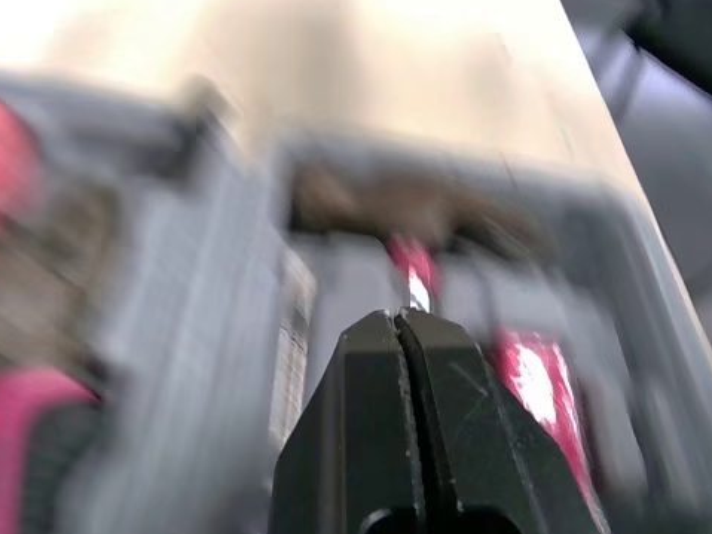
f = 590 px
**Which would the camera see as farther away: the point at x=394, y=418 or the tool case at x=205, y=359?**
The tool case at x=205, y=359 sits farther back.

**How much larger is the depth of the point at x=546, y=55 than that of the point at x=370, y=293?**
Looks like 0.156 meters.

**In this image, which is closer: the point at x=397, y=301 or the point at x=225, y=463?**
It's the point at x=225, y=463.

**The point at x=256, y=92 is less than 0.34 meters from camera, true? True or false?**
true

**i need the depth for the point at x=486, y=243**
0.180 meters or so.

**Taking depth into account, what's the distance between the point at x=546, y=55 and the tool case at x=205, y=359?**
That's roughly 0.265 meters.

